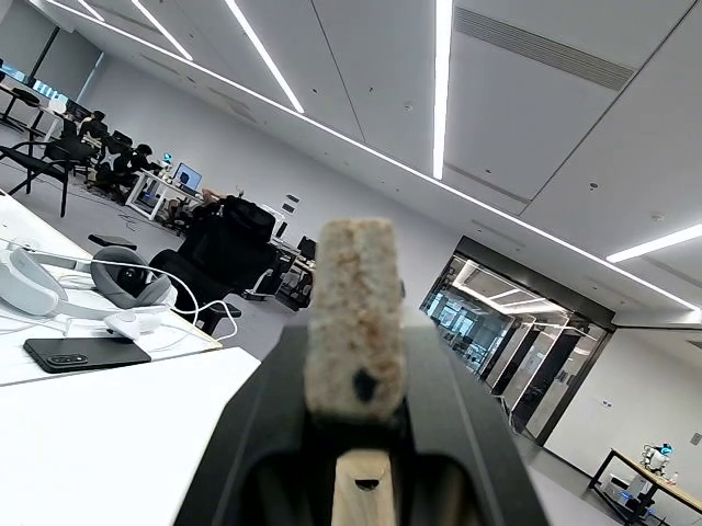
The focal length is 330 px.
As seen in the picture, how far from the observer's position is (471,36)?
198.5 centimetres

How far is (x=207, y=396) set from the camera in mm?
582

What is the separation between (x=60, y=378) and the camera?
1.443 feet

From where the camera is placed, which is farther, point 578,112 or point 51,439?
point 578,112

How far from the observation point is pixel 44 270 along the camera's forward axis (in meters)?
0.541

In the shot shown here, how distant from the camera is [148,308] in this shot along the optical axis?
678 millimetres

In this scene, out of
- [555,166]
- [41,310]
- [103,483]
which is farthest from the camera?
[555,166]

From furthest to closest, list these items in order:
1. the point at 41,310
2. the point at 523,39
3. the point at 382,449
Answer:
the point at 523,39 > the point at 41,310 > the point at 382,449

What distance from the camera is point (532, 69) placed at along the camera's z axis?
77.68 inches

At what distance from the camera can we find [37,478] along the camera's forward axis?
1.001 ft

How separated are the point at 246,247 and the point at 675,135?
245.9 centimetres

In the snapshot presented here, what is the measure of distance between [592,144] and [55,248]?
2.839 metres

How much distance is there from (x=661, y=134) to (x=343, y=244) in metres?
2.672

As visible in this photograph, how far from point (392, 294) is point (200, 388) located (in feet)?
2.040

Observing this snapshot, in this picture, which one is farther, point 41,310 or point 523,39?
point 523,39

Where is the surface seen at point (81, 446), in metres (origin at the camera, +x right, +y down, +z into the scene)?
(-0.305, 0.175, 0.365)

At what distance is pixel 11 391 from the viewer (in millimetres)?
376

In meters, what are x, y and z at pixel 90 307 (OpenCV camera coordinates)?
(-0.468, 0.034, 0.582)

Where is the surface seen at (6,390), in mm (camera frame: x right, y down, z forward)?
(-404, 118, 374)

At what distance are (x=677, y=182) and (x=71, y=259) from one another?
3.091m

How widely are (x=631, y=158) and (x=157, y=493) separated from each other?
9.500ft

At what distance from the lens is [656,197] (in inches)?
92.08
